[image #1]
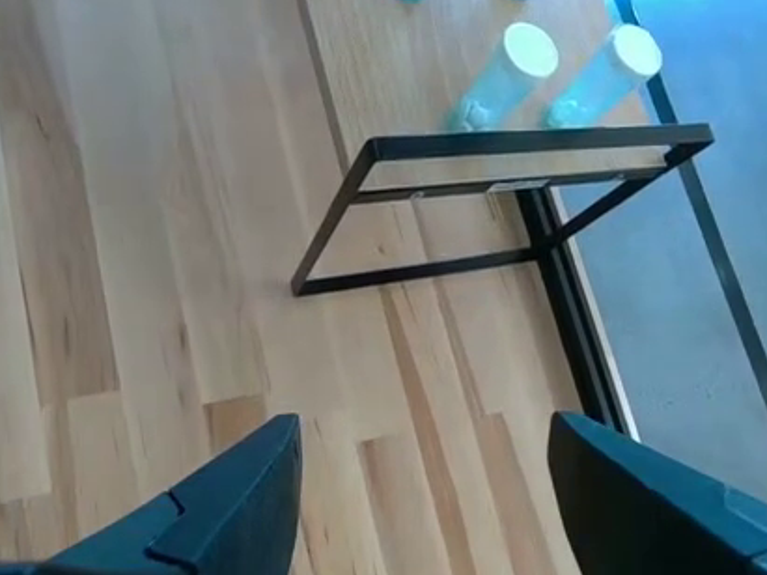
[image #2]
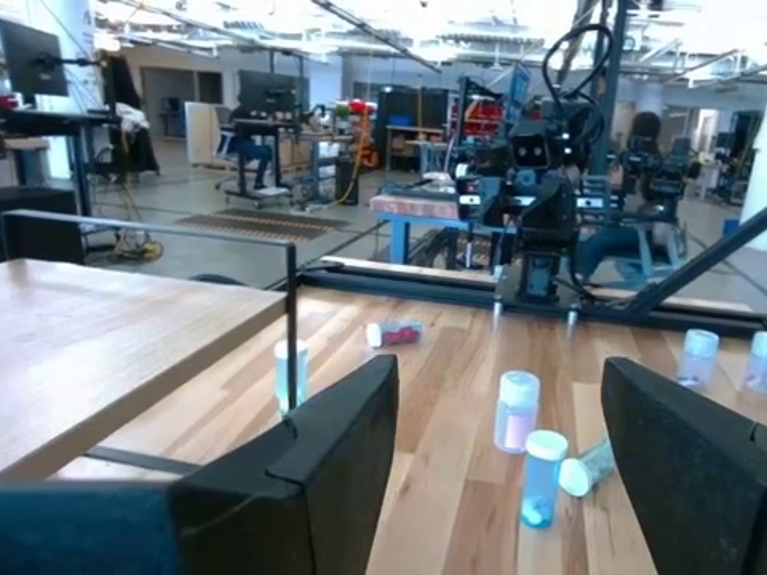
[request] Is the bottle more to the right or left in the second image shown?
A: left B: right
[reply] B
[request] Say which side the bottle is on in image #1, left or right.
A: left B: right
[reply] B
